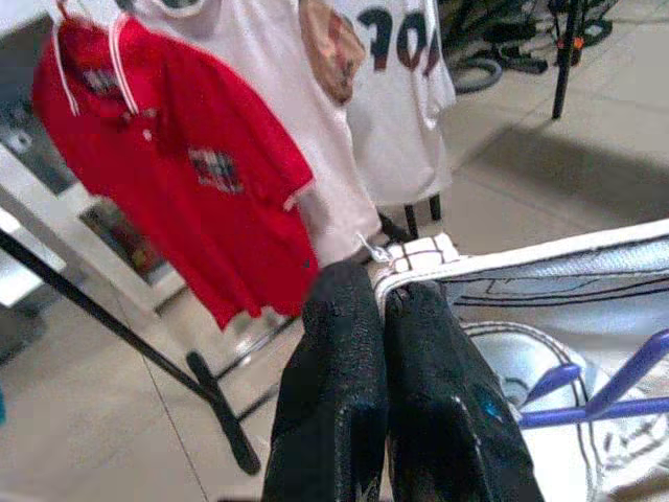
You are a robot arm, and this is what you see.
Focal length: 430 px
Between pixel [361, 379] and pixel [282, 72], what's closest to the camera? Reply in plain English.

Comparing how far pixel [361, 379] and pixel [282, 72] are from the camera, the nearer is pixel [361, 379].

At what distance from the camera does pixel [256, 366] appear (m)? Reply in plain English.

Seen from the camera, pixel [256, 366] lies at a depth of 1.123 meters.

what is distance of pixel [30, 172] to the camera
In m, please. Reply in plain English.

As far as I can tell, pixel [30, 172] is 0.955 meters from the camera.

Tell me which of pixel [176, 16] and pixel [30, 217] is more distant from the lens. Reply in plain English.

Measured from the camera, the farther of pixel [176, 16] and pixel [30, 217] is pixel [30, 217].

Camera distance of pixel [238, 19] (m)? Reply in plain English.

The distance from the camera to pixel [238, 19] is 0.574 meters.

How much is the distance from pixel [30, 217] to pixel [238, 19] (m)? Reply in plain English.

Pixel [238, 19] lies at a distance from pixel [30, 217] of about 0.807 meters.

